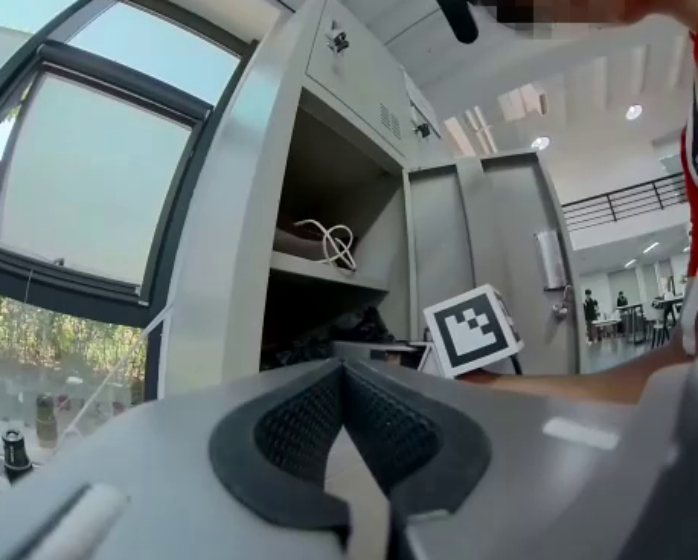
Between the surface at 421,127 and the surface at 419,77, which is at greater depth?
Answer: the surface at 419,77
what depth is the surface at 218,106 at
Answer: approximately 76.8 cm
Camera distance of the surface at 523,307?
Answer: approximately 29.4 cm
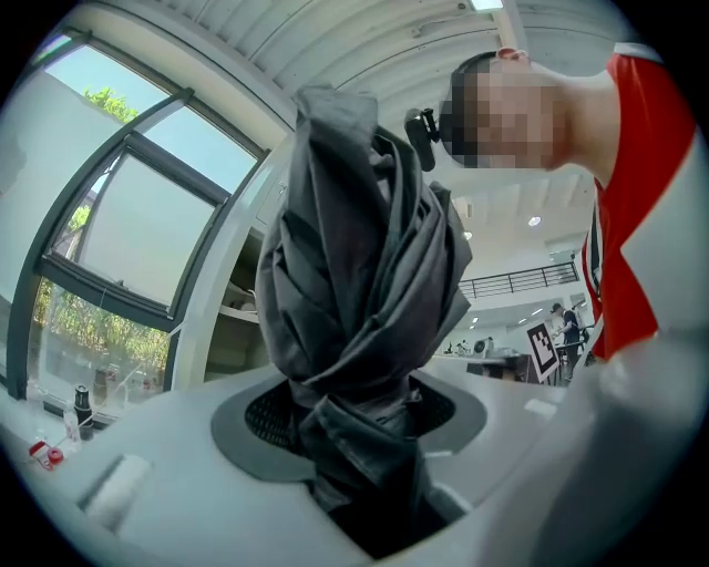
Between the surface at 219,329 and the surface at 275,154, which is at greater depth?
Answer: the surface at 275,154
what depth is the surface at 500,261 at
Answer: approximately 476.7 cm
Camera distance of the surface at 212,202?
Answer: approximately 84.2 cm
